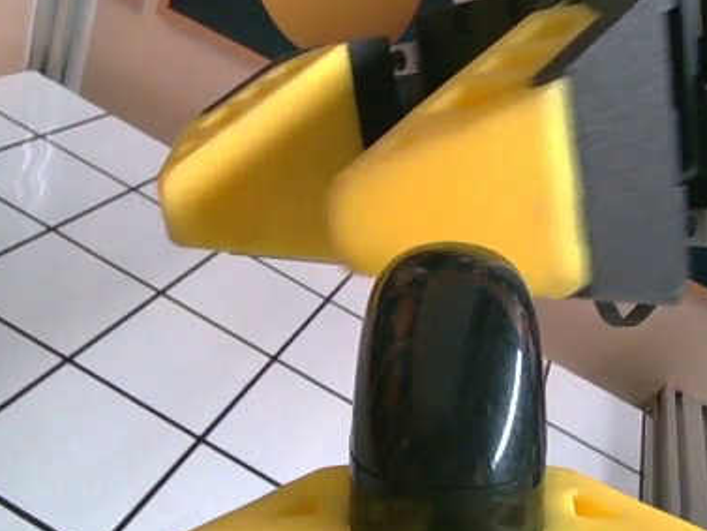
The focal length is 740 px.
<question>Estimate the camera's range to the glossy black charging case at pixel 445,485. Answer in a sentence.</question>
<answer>The glossy black charging case at pixel 445,485 has a depth from the camera of 68 mm.</answer>
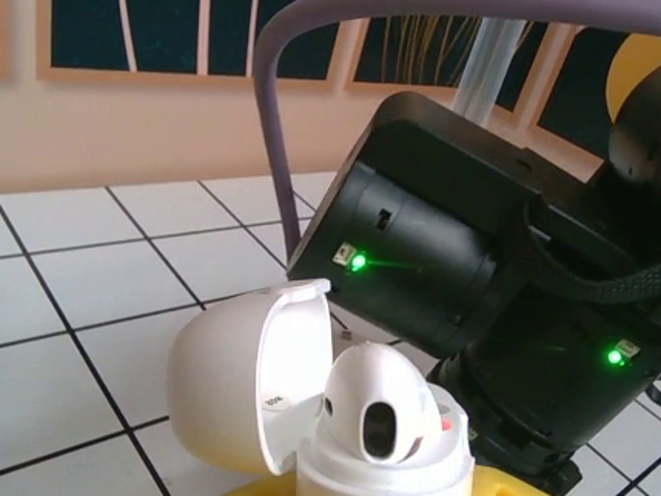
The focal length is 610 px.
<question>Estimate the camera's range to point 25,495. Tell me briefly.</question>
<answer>Point 25,495 has a depth from the camera of 317 mm.</answer>
